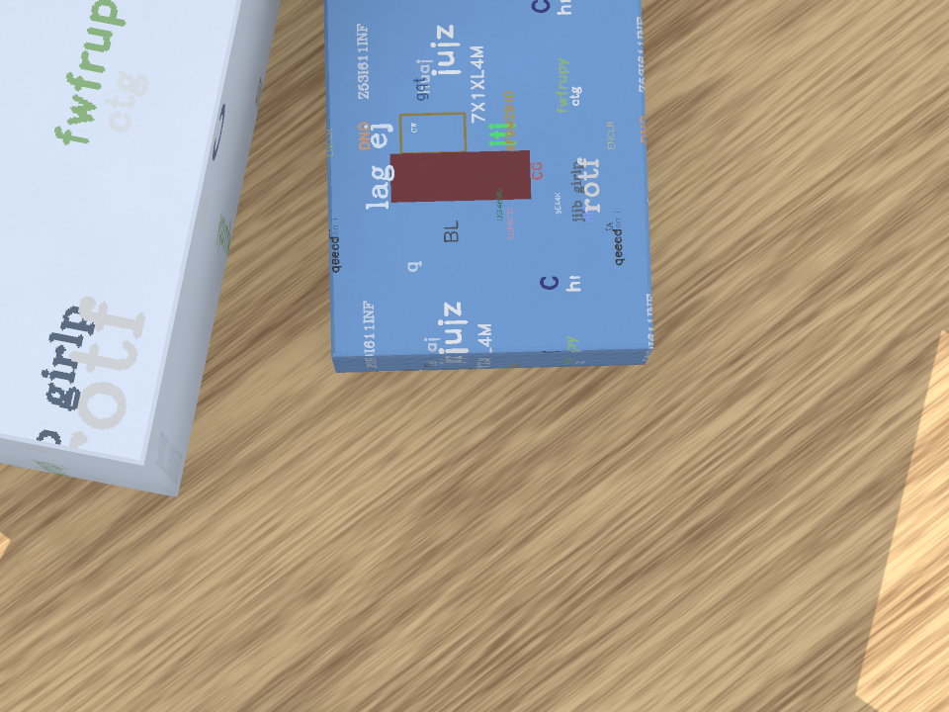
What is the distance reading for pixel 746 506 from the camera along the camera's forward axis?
62.2 centimetres

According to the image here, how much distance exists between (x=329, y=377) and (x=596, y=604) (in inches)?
2.91

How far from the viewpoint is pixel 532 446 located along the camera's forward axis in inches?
24.52

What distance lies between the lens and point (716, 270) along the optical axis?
62.8 cm

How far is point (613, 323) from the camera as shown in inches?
23.58

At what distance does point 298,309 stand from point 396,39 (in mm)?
62

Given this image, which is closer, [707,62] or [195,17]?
[195,17]

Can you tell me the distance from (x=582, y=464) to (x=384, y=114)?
0.085 metres

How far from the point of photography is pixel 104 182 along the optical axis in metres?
0.557

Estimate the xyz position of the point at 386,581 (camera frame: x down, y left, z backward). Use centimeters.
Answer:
(4.7, 1.9, -61.9)

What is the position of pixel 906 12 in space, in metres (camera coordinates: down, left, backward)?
(-0.074, -0.093, -0.636)

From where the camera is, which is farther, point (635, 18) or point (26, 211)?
point (635, 18)

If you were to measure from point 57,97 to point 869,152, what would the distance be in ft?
0.587

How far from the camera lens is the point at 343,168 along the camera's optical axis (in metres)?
0.602

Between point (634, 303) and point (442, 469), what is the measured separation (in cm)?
5.7

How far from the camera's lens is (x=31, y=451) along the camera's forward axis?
22.45 inches

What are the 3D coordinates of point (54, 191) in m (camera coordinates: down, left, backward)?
(-0.031, 0.079, -0.556)

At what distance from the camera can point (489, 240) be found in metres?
0.601

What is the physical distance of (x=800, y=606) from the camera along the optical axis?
61.9 centimetres

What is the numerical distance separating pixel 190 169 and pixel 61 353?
0.139ft
